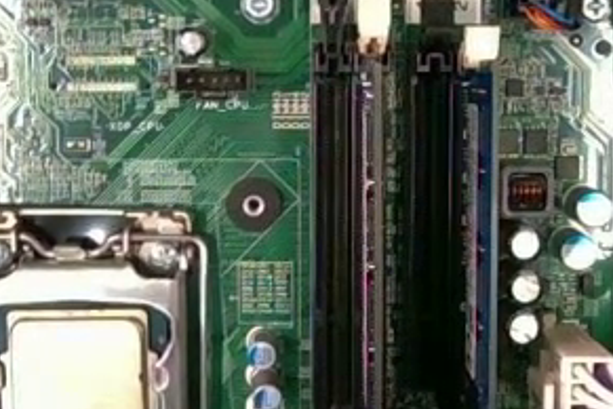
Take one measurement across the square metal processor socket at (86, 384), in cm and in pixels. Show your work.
Real span ≈ 3.0 cm
Edges: (7, 384), (148, 384)
Span in pixels = 148 − 7 = 141 px
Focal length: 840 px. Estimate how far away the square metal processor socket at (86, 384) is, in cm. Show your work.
Depth = focal length × real span ÷ span in pixels = 840 × 3.0 ÷ 141 = 17.9 cm
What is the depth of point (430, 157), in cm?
16.9
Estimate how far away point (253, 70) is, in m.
0.181
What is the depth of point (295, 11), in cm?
18.1
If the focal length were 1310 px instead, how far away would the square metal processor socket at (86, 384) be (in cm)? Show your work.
Depth = focal length × real span ÷ span in pixels = 1310 × 3.0 ÷ 141 = 27.9 cm
